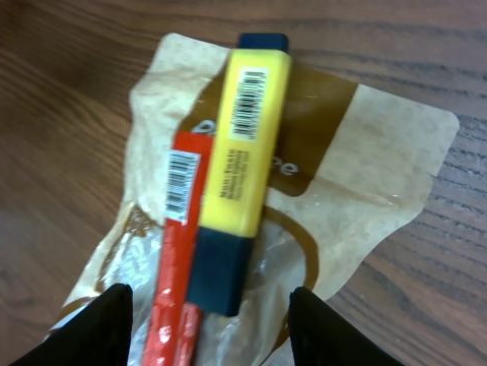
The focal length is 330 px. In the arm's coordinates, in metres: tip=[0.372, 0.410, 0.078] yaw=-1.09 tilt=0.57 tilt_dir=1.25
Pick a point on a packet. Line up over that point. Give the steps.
Packet: pixel (363, 141)
Where the gripper would land: (262, 259)
Gap right in the image ≈ 0.040 m
Gap up in the image ≈ 0.051 m
Image right, in the arm's axes = (cos(yaw), sin(yaw)) = (cos(-1.09), sin(-1.09)) = (0.462, -0.887)
Image up, in the arm's axes = (-sin(yaw), cos(yaw)) = (0.887, 0.462)
Move = gap right * image right + gap up * image up = 0.040 * (0.462, -0.887) + 0.051 * (0.887, 0.462) = (0.064, -0.012) m
Target = tip + move = (0.372, 0.410) + (0.064, -0.012) = (0.436, 0.398) m
Length of the move = sqrt(0.064^2 + (-0.012)^2) = 0.065 m
Lined up to begin with (within 0.02 m)? 0.065 >= 0.02, so no
